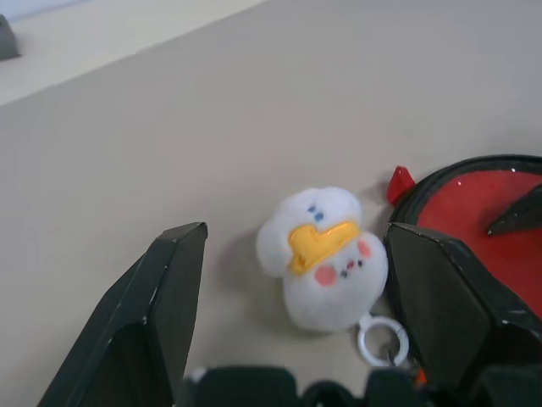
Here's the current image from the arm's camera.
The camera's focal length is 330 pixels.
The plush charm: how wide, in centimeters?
4.8 centimeters
